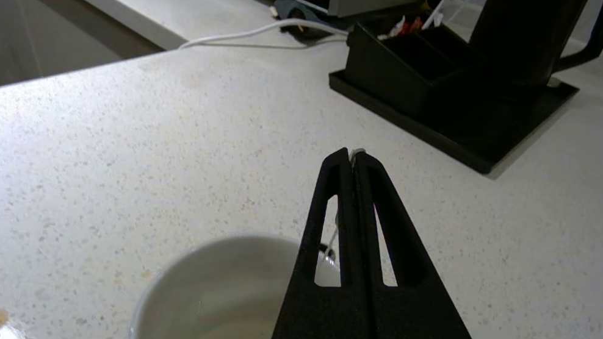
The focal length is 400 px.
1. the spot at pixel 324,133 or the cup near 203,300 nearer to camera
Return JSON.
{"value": "cup near 203,300"}
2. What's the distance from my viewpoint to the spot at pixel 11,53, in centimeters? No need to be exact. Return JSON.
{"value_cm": 136}
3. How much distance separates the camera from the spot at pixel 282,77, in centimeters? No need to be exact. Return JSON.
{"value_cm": 55}
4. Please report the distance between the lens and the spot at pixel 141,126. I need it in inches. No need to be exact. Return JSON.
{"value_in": 16}
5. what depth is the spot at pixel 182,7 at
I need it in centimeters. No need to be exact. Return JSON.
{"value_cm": 72}
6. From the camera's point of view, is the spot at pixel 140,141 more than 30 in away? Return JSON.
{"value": false}
